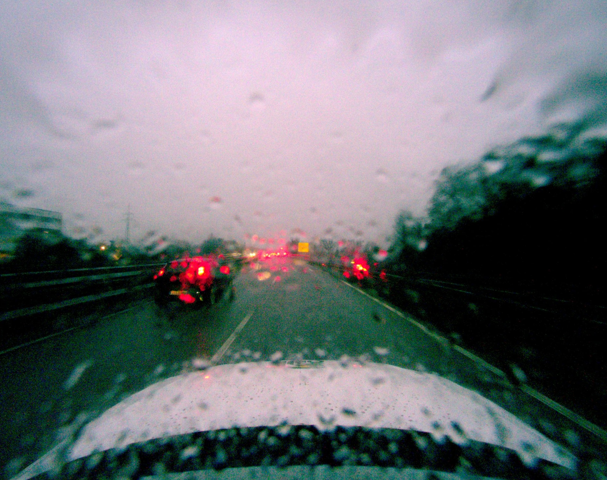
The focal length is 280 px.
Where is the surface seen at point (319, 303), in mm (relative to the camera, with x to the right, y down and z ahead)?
(495, 1908, 8649)

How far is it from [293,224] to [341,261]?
16.7 meters

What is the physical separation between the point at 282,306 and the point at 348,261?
2697 inches

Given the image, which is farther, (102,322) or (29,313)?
(29,313)

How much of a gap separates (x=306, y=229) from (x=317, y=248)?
5263 mm

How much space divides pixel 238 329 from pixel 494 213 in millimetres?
43688

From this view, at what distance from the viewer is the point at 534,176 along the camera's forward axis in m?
28.2

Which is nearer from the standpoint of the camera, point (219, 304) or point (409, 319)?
point (409, 319)

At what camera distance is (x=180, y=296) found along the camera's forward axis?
21.9 feet

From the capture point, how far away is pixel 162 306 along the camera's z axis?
21.7 feet

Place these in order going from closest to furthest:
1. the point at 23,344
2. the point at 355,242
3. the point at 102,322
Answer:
the point at 23,344 → the point at 102,322 → the point at 355,242

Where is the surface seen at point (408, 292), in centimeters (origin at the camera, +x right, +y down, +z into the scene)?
(378, 187, 1028)

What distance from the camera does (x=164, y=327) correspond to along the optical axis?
21.2 feet

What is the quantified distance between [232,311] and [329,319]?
268 centimetres

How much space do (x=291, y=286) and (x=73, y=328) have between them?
6345 cm

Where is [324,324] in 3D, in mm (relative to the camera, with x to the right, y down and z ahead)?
(463, 1834, 6190)

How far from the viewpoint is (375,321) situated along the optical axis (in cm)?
624

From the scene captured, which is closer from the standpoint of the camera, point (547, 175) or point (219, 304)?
point (219, 304)

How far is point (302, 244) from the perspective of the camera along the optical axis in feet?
229

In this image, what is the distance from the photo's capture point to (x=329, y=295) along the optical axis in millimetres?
10210

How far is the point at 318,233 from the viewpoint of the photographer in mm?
69508

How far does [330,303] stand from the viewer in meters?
8.57

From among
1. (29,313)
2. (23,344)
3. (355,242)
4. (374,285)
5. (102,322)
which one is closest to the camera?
(23,344)
